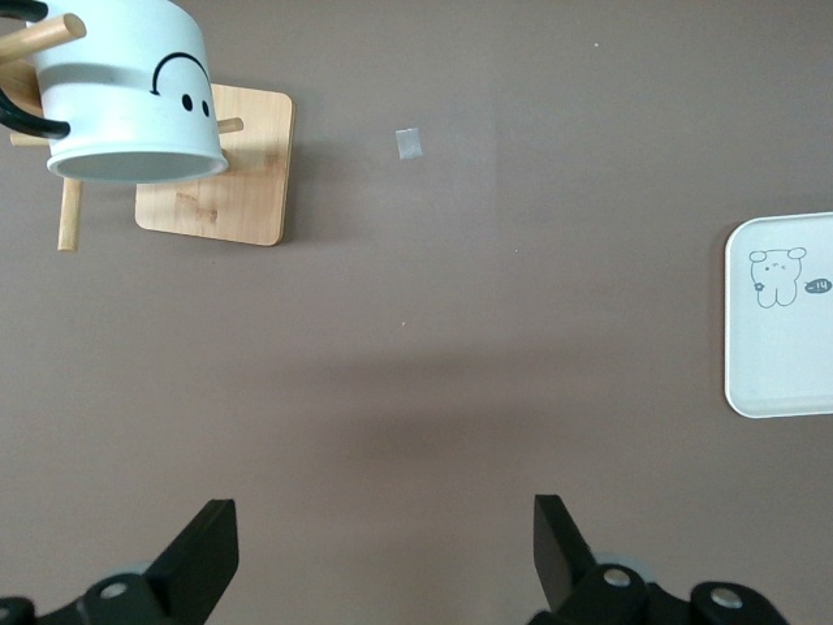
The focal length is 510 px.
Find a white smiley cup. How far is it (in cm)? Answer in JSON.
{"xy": [125, 90], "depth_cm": 26.2}
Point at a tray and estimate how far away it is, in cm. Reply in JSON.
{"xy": [778, 257], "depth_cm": 53.6}
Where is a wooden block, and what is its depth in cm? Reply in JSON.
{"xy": [236, 205], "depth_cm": 54.4}
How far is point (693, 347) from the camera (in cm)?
55.5
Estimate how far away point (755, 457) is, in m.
0.57
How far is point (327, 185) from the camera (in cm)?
54.6
